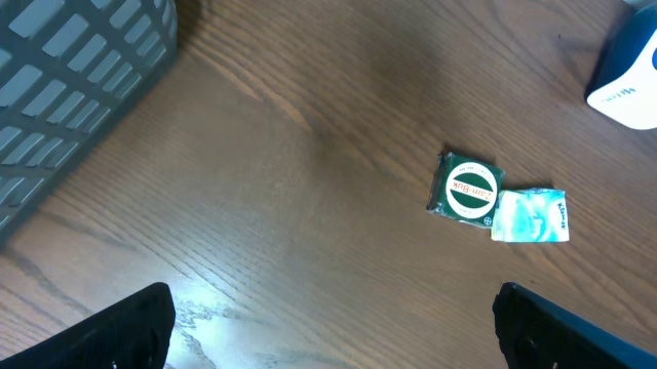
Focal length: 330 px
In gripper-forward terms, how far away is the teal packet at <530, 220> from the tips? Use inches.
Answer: 8.4 in
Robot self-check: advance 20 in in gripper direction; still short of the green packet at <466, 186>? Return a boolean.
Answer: False
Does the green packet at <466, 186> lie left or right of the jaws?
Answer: Right
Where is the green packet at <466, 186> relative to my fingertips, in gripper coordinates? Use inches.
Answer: 5.3 in to the right, 2.9 in down, 8.9 in forward
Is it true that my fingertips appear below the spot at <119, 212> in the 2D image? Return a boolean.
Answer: True
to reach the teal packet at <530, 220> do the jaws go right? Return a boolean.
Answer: True
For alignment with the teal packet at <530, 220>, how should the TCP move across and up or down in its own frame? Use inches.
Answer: 7.9 in to the right, 4.2 in down
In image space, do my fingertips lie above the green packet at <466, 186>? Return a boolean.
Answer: False
